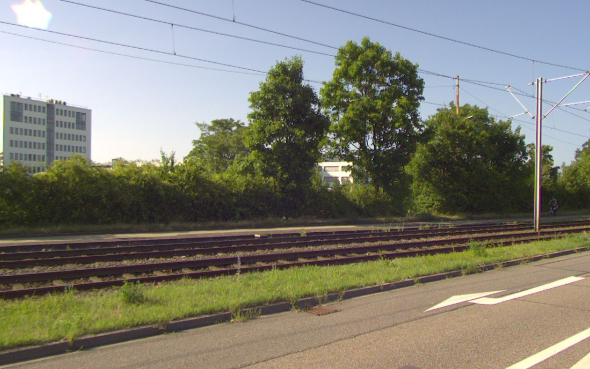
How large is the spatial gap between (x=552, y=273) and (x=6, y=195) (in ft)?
62.5

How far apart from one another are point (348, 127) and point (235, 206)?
10.6 meters

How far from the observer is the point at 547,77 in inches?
915

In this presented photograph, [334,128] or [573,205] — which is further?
[573,205]

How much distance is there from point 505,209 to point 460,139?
972cm

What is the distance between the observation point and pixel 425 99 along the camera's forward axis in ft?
101

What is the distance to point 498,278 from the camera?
9.06 metres

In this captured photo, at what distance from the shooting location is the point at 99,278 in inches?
360

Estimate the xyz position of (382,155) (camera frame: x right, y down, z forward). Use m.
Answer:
(5.85, -1.88, 31.26)

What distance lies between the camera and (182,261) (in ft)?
34.6

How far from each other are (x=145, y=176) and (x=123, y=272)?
499 inches

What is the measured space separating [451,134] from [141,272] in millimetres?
30042

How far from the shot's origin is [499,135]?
40.5 meters

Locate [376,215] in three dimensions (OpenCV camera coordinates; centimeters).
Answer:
(536, 198, 3080)

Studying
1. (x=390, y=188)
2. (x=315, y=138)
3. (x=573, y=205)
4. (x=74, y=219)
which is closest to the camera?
(x=74, y=219)

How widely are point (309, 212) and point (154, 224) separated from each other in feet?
33.6

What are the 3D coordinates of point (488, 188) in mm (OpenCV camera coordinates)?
(15959, 312, 38842)

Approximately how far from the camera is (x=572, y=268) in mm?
10457

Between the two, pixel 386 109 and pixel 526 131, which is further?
pixel 526 131

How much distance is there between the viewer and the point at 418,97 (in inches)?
1241

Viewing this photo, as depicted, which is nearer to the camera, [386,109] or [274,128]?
[274,128]

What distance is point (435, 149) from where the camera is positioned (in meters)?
36.0

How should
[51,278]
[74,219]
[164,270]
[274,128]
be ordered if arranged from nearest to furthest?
[51,278], [164,270], [74,219], [274,128]
